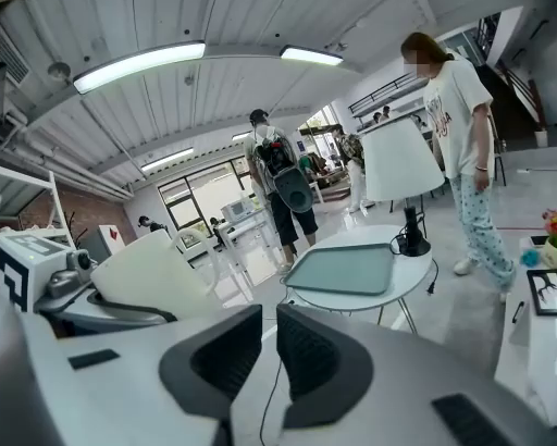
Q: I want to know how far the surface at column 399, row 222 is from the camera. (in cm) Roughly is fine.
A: About 192cm.
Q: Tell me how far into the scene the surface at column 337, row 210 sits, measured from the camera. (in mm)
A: About 3467mm.
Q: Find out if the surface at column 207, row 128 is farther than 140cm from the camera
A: Yes.
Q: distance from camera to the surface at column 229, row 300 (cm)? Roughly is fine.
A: About 185cm.
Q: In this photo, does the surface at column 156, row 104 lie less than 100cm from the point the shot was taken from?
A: No.
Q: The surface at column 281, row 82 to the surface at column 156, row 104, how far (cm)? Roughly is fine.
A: About 224cm.
